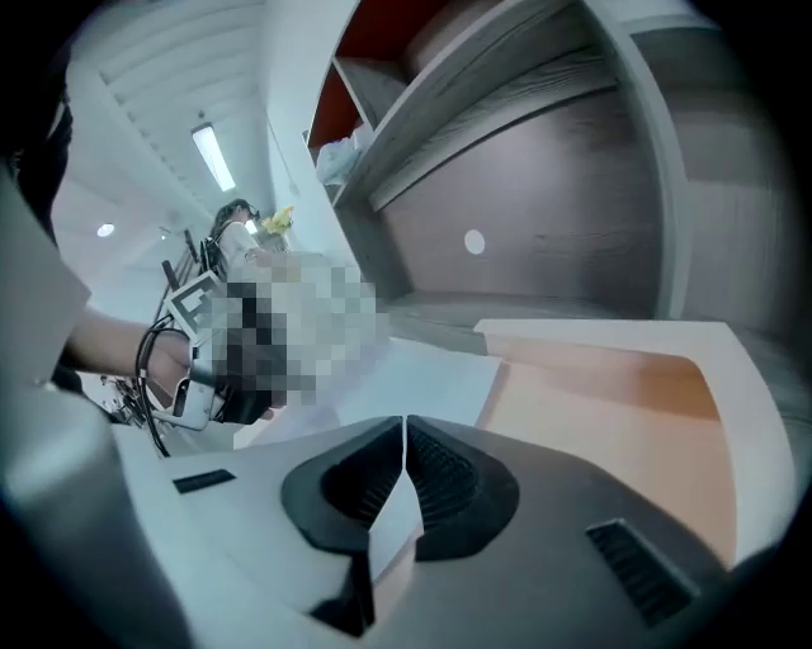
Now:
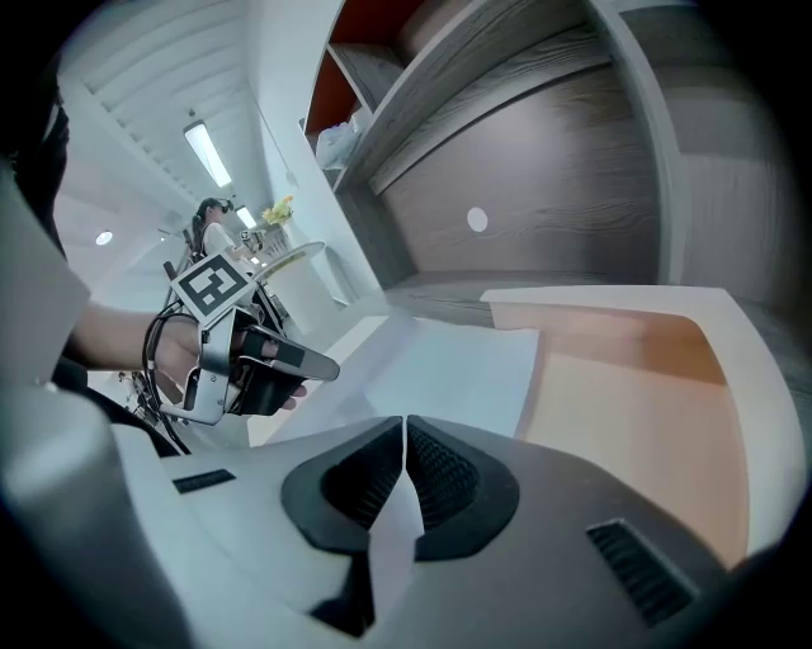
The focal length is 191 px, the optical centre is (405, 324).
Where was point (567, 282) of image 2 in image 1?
[563, 308]
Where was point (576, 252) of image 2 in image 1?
[573, 278]
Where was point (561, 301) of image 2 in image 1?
[557, 334]
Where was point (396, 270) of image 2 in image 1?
[392, 288]
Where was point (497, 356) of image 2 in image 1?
[490, 387]
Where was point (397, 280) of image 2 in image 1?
[393, 298]
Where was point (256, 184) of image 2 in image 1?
[260, 191]
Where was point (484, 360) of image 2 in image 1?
[476, 391]
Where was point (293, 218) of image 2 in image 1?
[293, 229]
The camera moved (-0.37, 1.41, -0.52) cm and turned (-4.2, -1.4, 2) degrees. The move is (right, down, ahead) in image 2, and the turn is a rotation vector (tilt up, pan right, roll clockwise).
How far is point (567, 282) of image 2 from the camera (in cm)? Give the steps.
Same point in image 1: (563, 308)
Lens distortion: too large to triangulate
Depth by eye ≈ 23.6 cm
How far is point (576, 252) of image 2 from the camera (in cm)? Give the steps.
Same point in image 1: (573, 278)
Lens distortion: too large to triangulate
Depth by eye ≈ 22.7 cm
